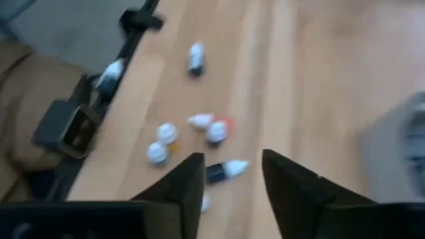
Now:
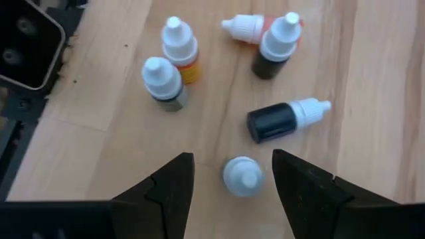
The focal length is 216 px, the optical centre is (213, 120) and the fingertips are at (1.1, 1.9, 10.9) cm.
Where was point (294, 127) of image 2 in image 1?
[227, 177]
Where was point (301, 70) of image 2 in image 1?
[233, 143]
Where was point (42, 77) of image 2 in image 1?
[84, 150]
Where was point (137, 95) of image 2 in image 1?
[140, 158]
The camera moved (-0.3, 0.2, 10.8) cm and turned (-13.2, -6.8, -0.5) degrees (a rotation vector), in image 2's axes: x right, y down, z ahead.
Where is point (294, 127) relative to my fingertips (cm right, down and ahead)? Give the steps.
Match in image 1: (227, 177)
Lens distortion: small
Corrected for the turn = (227, 177) rotated by (13.2, 6.8, 0.5) degrees = (252, 127)
Parallax in x = 252 - 294 = -42 px
Pixels from centre = 252 - 213 = 39 px
Depth = (focal length × move right - pixels from centre × move ahead) / parallax = (216 × (-0.3) - 39 × 10.8) / (-42) = (-64.8 - 421.2) / (-42) = -486 / (-42) = 11.6 cm
Right of the camera = (x - centre x) × depth / focal length = (294 - 213) × 11.6 / 216 = 4.4 cm
Down from the camera = (y - centre y) × depth / focal length = (127 - 120) × 11.6 / 216 = 0.4 cm
From the fingertips = (right, down, depth) - fingertips = (4.4, 0.4, 11.6) - (1.1, 1.9, 10.9) = (3.3, -1.5, 0.7) cm
Between the fingers? maybe
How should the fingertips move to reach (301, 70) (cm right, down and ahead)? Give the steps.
Match in image 1: (233, 143)
Lens distortion: small
Corrected for the turn = (233, 143) rotated by (13.2, 6.8, 0.5) degrees = (259, 93)
Parallax in x = 259 - 301 = -42 px
Pixels from centre = 259 - 213 = 46 px
Depth = (focal length × move right - pixels from centre × move ahead) / parallax = (216 × (-0.3) - 46 × 10.8) / (-42) = (-64.8 - 496.8) / (-42) = -561.6 / (-42) = 13.4 cm
Right of the camera = (x - centre x) × depth / focal length = (301 - 213) × 13.4 / 216 = 5.5 cm
Down from the camera = (y - centre y) × depth / focal length = (70 - 120) × 13.4 / 216 = -3.1 cm
From the fingertips = (right, down, depth) - fingertips = (5.5, -3.1, 13.4) - (1.1, 1.9, 10.9) = (4.4, -5.0, 2.5) cm
Between the fingers? no
